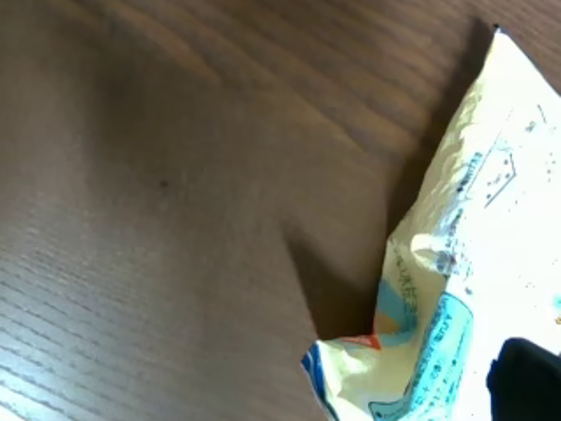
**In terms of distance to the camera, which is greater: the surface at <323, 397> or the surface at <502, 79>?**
the surface at <502, 79>

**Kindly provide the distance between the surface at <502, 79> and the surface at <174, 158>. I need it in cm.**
15.2 centimetres

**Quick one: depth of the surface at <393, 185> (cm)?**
29.5 centimetres

